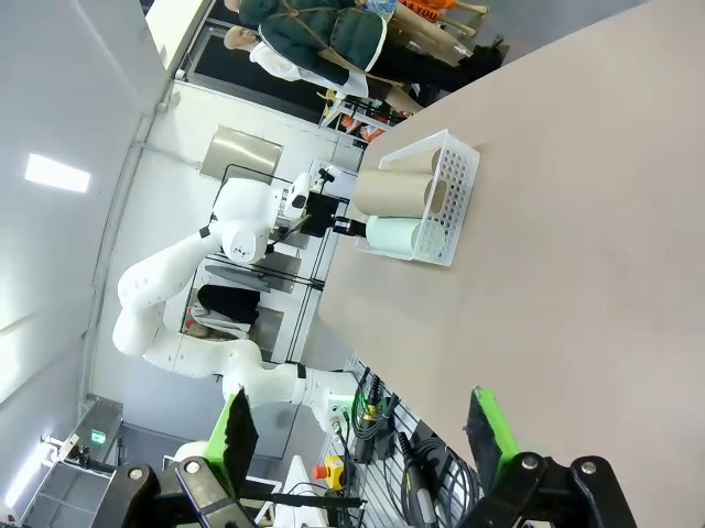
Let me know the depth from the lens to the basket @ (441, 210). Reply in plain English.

About 59 cm from the camera.

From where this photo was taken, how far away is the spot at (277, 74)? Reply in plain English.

The spot at (277, 74) sits about 219 cm away.

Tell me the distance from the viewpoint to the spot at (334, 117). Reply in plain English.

319 cm or so.

